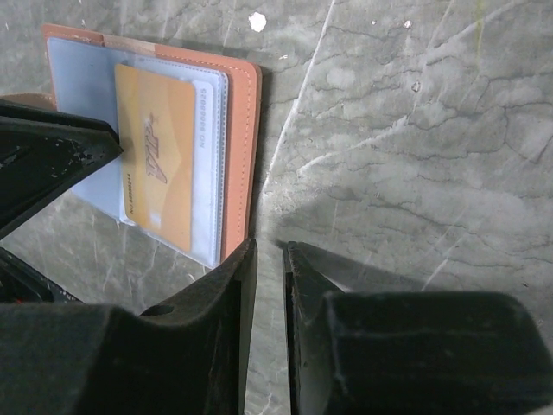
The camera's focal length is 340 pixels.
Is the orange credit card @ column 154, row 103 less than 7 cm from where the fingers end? No
